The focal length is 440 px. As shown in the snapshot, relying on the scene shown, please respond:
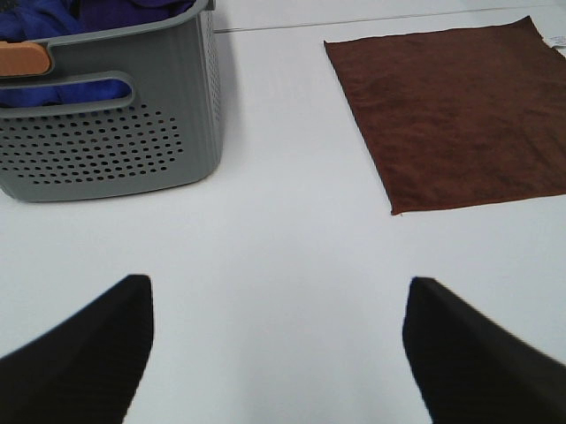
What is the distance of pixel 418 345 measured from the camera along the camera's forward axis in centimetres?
11.1

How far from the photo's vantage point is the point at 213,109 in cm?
44.1

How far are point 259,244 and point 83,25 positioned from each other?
1.044ft

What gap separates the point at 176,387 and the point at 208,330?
49mm

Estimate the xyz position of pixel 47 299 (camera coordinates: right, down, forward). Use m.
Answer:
(-0.209, 0.095, 0.394)

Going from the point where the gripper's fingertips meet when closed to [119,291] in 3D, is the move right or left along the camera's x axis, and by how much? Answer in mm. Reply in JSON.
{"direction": "left", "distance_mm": 38}

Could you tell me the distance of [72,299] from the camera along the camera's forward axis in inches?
15.48

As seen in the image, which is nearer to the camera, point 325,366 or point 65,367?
point 65,367

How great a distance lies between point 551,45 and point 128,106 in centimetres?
62.1

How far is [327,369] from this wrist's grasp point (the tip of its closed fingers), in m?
0.258

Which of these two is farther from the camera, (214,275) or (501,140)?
(501,140)

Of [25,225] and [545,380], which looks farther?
[25,225]

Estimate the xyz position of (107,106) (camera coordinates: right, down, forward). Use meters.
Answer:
(-0.145, -0.072, 0.367)

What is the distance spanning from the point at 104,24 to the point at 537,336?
0.534 meters

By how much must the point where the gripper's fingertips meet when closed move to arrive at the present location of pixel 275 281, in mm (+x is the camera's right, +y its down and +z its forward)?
(-5, 50, 282)

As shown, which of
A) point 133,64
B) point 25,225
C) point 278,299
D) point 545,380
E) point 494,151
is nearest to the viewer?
point 545,380

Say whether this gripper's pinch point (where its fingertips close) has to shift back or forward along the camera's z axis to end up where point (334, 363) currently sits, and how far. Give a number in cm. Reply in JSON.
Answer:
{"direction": "forward", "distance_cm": 23.3}

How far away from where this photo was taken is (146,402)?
336mm

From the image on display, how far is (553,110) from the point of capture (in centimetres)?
55.7

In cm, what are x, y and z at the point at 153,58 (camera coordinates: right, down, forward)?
(-10.1, -10.6, 34.6)

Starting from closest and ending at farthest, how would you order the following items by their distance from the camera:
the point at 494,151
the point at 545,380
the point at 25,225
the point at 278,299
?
1. the point at 545,380
2. the point at 278,299
3. the point at 25,225
4. the point at 494,151

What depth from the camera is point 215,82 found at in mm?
494

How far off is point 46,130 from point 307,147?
272 mm

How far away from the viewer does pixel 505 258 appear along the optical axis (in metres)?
0.418

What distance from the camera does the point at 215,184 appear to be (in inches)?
18.98

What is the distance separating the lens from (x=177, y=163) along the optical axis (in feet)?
1.463

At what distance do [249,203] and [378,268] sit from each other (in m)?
0.149
